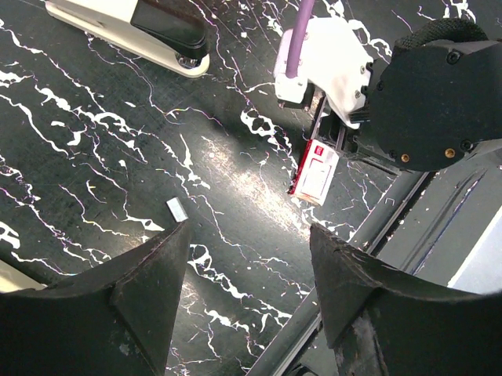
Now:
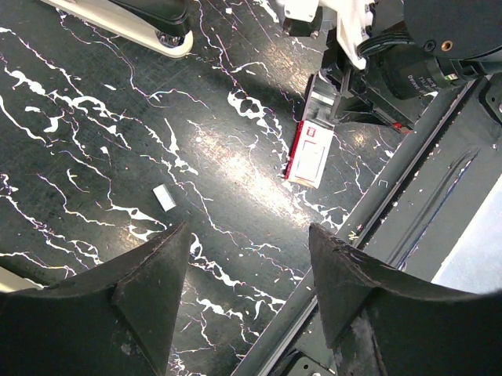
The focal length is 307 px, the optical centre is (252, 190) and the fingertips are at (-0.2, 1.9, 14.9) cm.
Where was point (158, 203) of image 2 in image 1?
[171, 214]
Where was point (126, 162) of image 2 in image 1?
[142, 175]
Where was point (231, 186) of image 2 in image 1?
[241, 201]
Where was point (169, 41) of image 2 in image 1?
[187, 63]
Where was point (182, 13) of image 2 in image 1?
[201, 38]
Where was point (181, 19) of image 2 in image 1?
[200, 44]
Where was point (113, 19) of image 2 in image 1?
[136, 42]
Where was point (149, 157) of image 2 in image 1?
[164, 171]
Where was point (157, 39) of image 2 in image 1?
[176, 60]
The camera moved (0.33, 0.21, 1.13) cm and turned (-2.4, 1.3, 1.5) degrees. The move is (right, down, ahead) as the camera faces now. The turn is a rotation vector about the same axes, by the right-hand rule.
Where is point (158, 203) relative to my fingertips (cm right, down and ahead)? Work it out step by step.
Match in image 1: (171, 214)
Lens distortion: small
Without the rotation = (171, 214) rotated by (2.4, -1.3, -1.5) degrees = (164, 203)
Disparity in x = 164 − 158 = 6 px, too small to triangulate
Depth by eye ≈ 30.9 cm
Right of the camera = (x − centre x) × depth ÷ focal length = (158 − 252) × 30.9 ÷ 307 = -9.5 cm
Down from the camera = (y − centre y) × depth ÷ focal length = (203 − 190) × 30.9 ÷ 307 = 1.3 cm
Offset = (right, down, depth) − fingertips = (-9.5, 1.3, 30.9) − (-0.2, 1.9, 14.9) = (-9.3, -0.6, 16.0) cm
Would closing now pinch that exact spot? no
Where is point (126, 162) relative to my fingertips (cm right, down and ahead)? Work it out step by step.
Match in image 1: (142, 175)
Lens distortion: small
Without the rotation = (142, 175) rotated by (2.4, -1.3, -1.5) degrees = (133, 165)
Disparity in x = 133 − 126 = 7 px, too small to triangulate
Depth by eye ≈ 29.7 cm
Right of the camera = (x − centre x) × depth ÷ focal length = (126 − 252) × 29.7 ÷ 307 = -12.2 cm
Down from the camera = (y − centre y) × depth ÷ focal length = (162 − 190) × 29.7 ÷ 307 = -2.7 cm
Offset = (right, down, depth) − fingertips = (-12.2, -2.7, 29.7) − (-0.2, 1.9, 14.9) = (-12.0, -4.6, 14.8) cm
Would closing now pinch that exact spot? no
